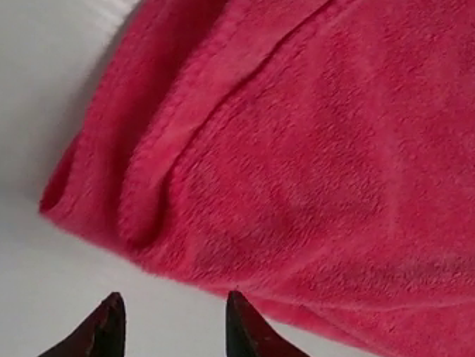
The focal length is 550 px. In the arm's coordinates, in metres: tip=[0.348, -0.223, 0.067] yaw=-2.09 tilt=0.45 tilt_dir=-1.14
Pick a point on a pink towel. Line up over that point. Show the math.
Pink towel: at (367, 136)
Where the gripper would land: (140, 229)
Error right in the picture ≈ 0.085 m
Error up in the picture ≈ 0.020 m
Picture right, in the arm's axes = (cos(yaw), sin(yaw)) = (cos(-2.09), sin(-2.09)) = (-0.496, -0.868)
Picture up, in the arm's axes = (-sin(yaw), cos(yaw)) = (0.868, -0.496)
Move = error right × picture right + error up × picture up = 0.085 × (-0.496, -0.868) + 0.020 × (0.868, -0.496) = (-0.025, -0.084) m
New position = tip + move = (0.348, -0.223) + (-0.025, -0.084) = (0.323, -0.307) m
Distance to move = √((-0.025)² + (-0.084)²) = 0.088 m
Lined up before moving (within 0.02 m)? 0.088 ≥ 0.02, so no
